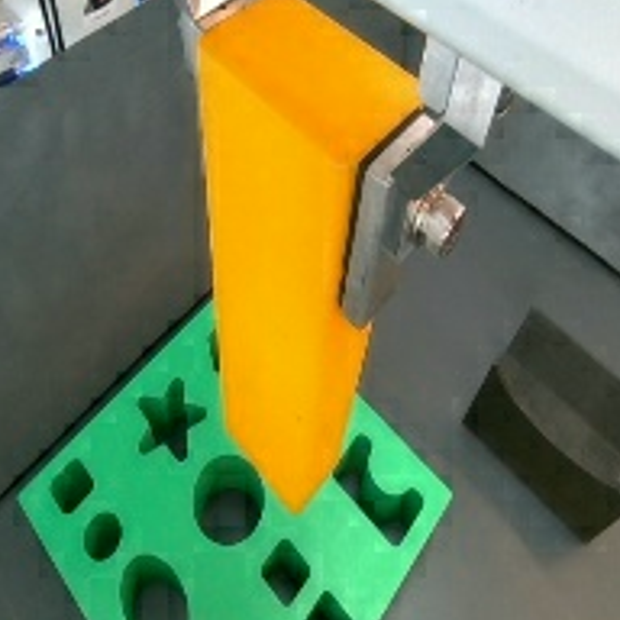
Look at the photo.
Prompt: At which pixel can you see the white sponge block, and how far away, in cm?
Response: I can't answer that: there isn't a white sponge block in the photo.

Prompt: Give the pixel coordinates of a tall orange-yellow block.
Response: [285, 234]

